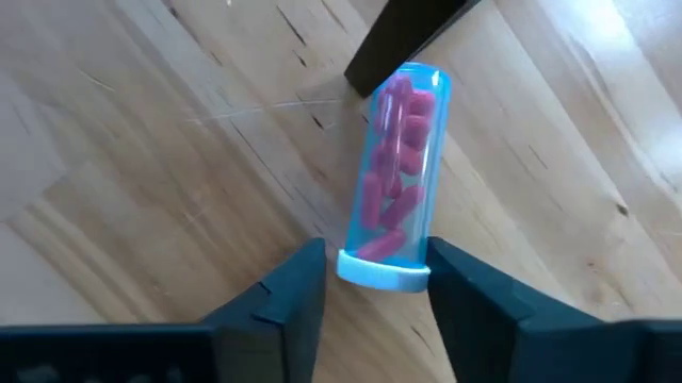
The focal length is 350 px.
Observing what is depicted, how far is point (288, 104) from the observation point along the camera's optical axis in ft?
0.342

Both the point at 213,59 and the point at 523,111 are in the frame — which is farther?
the point at 523,111

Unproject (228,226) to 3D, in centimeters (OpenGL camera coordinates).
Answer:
(-3.5, -1.0, -10.1)

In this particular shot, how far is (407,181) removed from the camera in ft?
0.313

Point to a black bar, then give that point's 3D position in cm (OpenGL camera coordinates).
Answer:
(405,44), at (1.3, 3.2, -7.5)

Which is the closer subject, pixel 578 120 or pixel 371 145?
pixel 371 145

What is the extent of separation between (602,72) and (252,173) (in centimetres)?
13.4

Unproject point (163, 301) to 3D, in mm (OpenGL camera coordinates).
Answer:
(-53, -31, -98)

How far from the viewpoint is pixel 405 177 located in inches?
3.76

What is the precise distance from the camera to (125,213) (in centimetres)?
9.5

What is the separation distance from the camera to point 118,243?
95mm

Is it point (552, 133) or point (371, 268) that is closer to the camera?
point (371, 268)

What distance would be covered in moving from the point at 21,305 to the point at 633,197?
0.672ft

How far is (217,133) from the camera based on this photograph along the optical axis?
0.100 metres

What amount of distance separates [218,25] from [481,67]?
8.5 centimetres

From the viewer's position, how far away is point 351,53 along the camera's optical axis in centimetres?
10.8

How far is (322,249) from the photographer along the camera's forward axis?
0.312ft

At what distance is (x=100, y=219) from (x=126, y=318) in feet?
0.094
